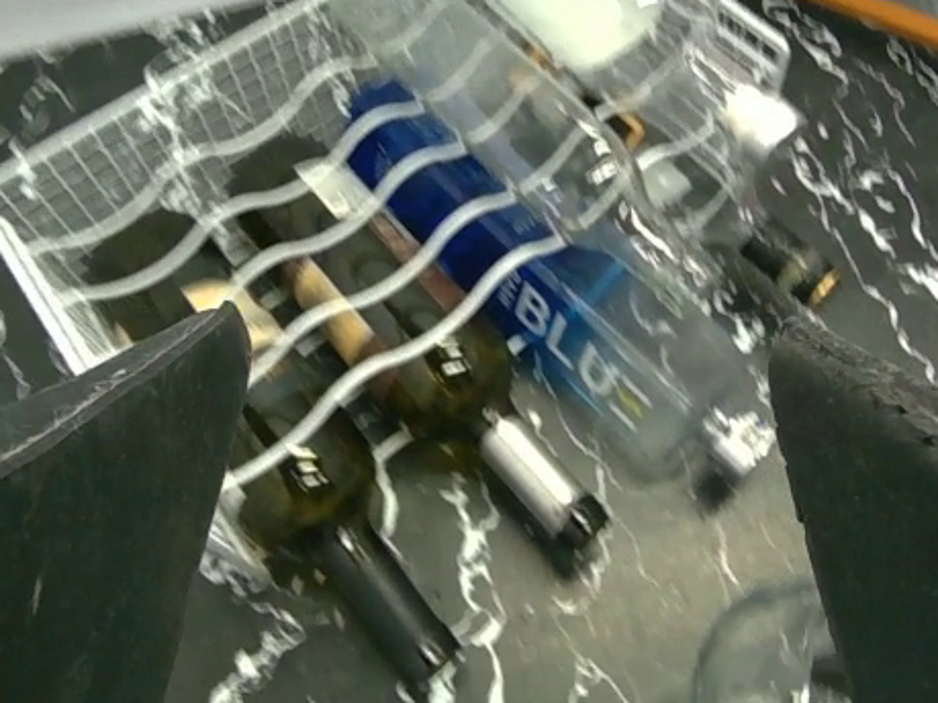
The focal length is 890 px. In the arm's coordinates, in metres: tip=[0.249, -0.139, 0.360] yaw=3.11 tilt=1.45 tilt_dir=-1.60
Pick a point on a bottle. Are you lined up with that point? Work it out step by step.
Bottle: at (444, 393)
Spot straight below the gripper: (515, 636)
Error right in the picture ≈ -0.035 m
Error up in the picture ≈ 0.107 m
Picture right, in the arm's axes = (cos(yaw), sin(yaw)) = (cos(3.11), sin(3.11)) = (-1.000, 0.032)
Picture up, in the arm's axes = (-sin(yaw), cos(yaw)) = (-0.032, -1.000)
Move = error right * picture right + error up * picture up = -0.035 * (-1.000, 0.032) + 0.107 * (-0.032, -1.000) = (0.032, -0.108) m
New position = tip + move = (0.249, -0.139) + (0.032, -0.108) = (0.281, -0.247) m
Length of the move = sqrt(0.032^2 + (-0.108)^2) = 0.113 m
Lined up (within 0.02 m)? 0.113 >= 0.02, so no
